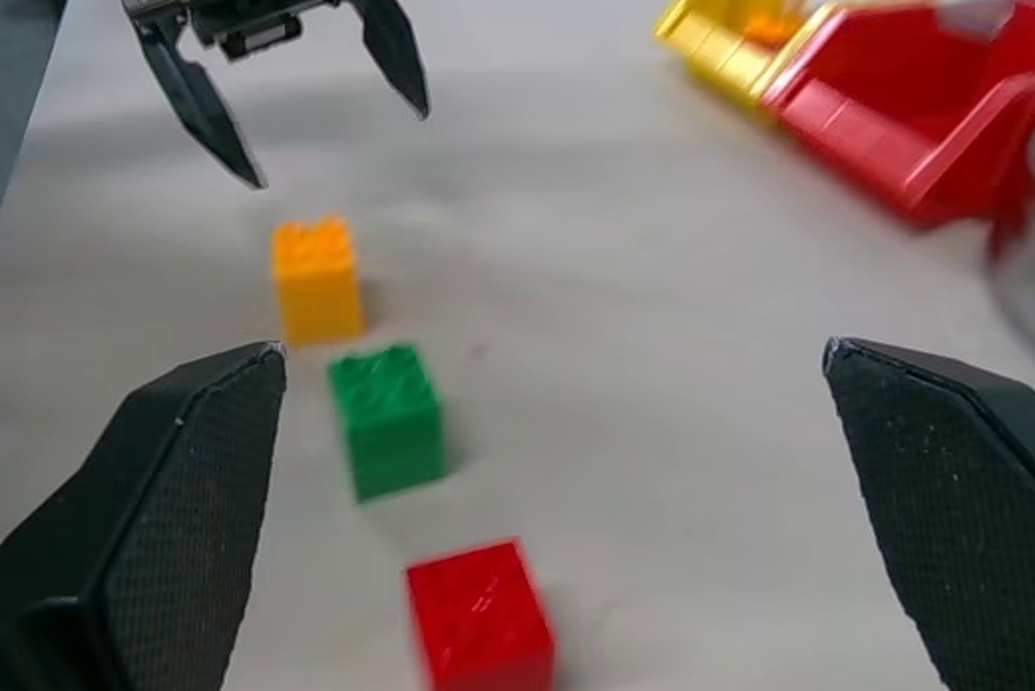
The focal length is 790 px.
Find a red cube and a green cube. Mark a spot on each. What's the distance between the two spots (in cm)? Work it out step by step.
Red cube: pixel (482, 636), depth ≈ 18.1 cm
Green cube: pixel (387, 419), depth ≈ 23.3 cm
Difference in the image plane ≈ 5.0 cm
Depth difference = 23.3 - 18.1 = 5.2 cm
Total distance = √(difference in the image plane² + depth difference²) = √(5.0² + 5.2²) = 7.2 cm
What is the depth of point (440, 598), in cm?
18.7
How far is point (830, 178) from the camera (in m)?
0.43
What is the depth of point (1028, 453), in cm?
6.7
